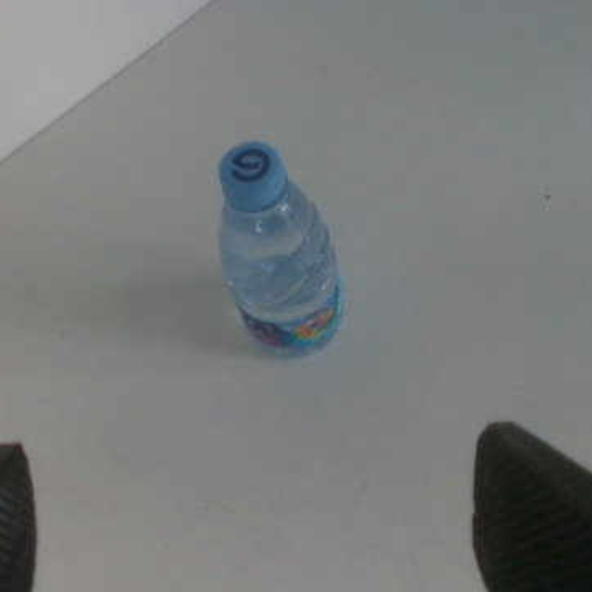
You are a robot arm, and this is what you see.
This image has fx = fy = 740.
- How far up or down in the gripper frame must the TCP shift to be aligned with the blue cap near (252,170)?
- 0.1 inches up
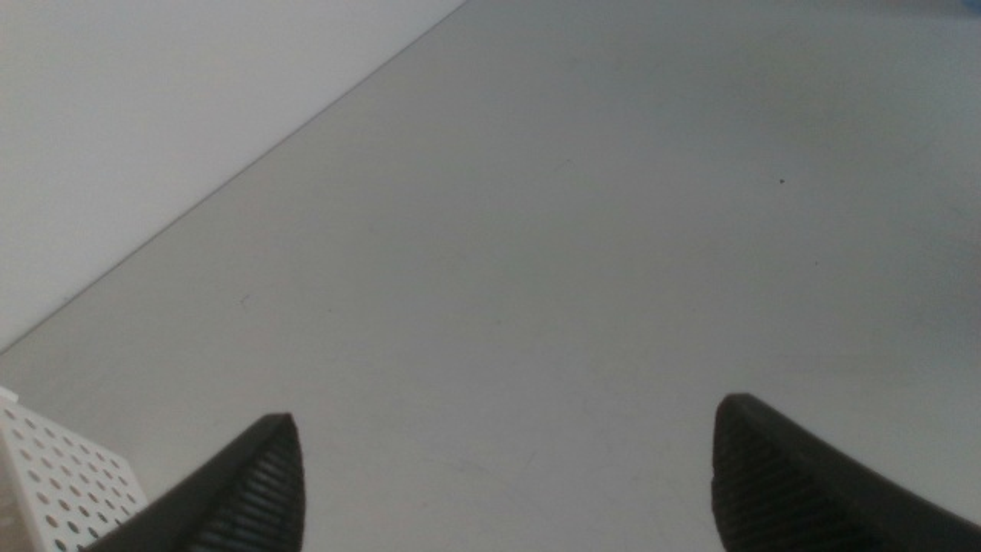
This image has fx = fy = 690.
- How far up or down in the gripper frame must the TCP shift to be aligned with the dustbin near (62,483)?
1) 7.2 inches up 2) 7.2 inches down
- 2
